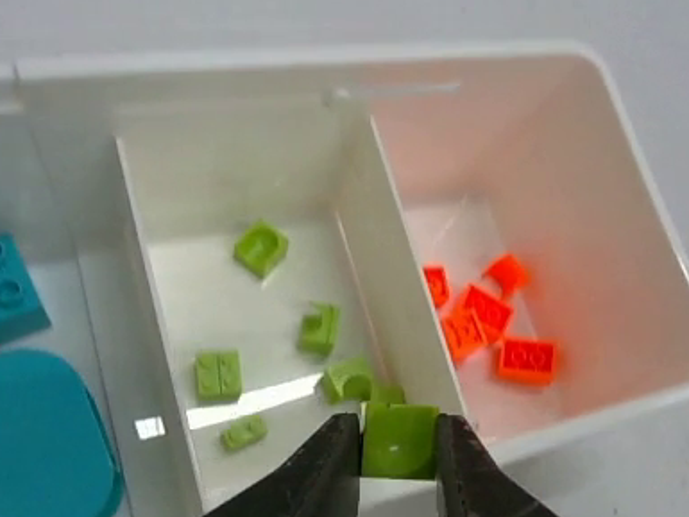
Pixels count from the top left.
(1) For an observer opposite the camera and looking at it, does the orange lego near (525, 360) appear to the right of the green lego near (398, 432)?
Solution: No
(2) Seen from the camera, which direction should I sweep my arm to get from the green lego near (398, 432) over to the orange lego near (525, 360): left or right?
Solution: Right
